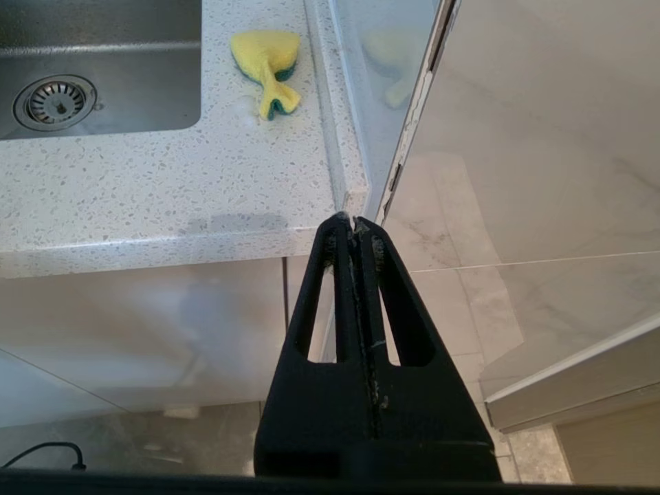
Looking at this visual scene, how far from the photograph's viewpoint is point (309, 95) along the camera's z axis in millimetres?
354

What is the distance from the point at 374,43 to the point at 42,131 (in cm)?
54.6

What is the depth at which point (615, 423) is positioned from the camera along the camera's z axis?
2.855ft

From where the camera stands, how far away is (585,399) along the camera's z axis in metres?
0.814

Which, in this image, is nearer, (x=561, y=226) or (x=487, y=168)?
(x=487, y=168)

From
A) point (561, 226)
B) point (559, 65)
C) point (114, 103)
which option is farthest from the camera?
point (114, 103)

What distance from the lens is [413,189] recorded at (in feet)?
0.813

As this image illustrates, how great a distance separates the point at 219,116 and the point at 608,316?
1.710ft

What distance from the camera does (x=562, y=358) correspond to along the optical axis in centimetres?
77.1

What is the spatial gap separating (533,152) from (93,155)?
29.2 centimetres

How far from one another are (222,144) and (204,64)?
9.4 centimetres

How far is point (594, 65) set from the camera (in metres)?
0.184

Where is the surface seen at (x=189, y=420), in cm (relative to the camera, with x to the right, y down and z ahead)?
(-32.4, 39.7, 99.5)

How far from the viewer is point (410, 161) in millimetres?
224

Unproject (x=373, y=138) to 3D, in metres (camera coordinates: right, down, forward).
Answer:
(0.025, -0.062, 0.254)

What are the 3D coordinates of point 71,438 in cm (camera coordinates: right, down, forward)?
(-58.2, 43.0, 95.7)

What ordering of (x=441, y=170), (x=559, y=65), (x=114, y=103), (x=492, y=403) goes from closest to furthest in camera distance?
(x=559, y=65) → (x=441, y=170) → (x=114, y=103) → (x=492, y=403)

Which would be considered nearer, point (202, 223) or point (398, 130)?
point (398, 130)

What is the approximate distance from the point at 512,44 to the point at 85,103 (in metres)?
0.620

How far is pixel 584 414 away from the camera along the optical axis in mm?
878

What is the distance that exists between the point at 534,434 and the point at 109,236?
1.107 metres

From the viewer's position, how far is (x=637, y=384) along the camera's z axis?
0.706m

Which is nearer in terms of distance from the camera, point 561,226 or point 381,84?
point 381,84
